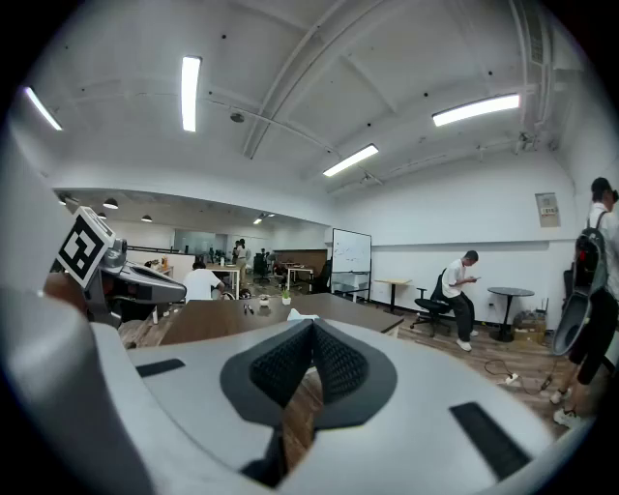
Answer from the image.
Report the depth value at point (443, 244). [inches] Approx. 87.4 in
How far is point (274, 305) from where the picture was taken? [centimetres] Approx. 96.1 cm
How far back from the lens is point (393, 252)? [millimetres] Approx. 3053 mm
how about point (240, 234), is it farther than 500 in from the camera Nope
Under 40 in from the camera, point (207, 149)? Nope
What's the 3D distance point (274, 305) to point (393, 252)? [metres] Approx. 2.949 m
